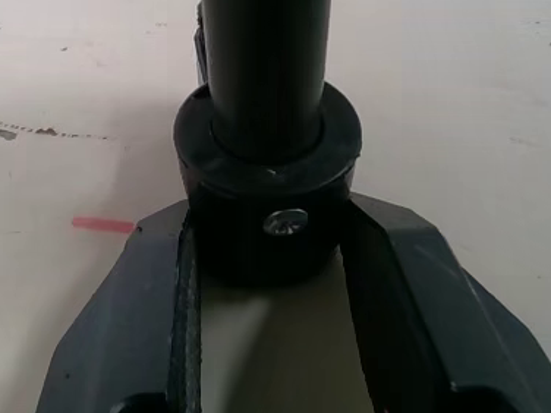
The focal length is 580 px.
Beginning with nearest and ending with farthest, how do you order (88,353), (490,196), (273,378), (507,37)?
(88,353) → (273,378) → (490,196) → (507,37)

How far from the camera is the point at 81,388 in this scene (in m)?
0.061

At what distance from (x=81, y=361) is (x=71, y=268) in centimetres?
3.9

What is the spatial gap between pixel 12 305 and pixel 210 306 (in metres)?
0.033

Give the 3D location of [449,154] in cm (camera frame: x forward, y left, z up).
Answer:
(12.1, -3.5, 1.1)

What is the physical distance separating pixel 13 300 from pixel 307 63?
62mm

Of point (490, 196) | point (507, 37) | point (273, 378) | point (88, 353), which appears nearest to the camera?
point (88, 353)

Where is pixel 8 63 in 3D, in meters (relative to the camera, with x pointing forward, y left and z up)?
(0.126, 0.062, 0.033)

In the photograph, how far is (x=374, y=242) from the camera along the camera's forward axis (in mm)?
80

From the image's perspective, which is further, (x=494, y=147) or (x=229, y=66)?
(x=494, y=147)

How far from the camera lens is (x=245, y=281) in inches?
3.83

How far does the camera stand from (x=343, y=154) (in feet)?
0.270

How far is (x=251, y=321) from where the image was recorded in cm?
9.8

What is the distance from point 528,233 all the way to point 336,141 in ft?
0.165

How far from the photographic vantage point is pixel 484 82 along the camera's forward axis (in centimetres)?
13.7

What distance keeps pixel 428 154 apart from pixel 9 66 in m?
0.094

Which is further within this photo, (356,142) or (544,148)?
(544,148)

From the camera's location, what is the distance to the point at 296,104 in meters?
0.076

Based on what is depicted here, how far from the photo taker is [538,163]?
0.404 ft

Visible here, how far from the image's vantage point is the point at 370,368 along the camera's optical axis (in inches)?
3.22

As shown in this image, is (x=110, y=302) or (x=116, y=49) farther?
(x=116, y=49)

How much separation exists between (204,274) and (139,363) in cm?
4.0

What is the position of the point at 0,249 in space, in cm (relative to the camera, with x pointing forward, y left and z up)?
(9.9, 4.9, -0.8)
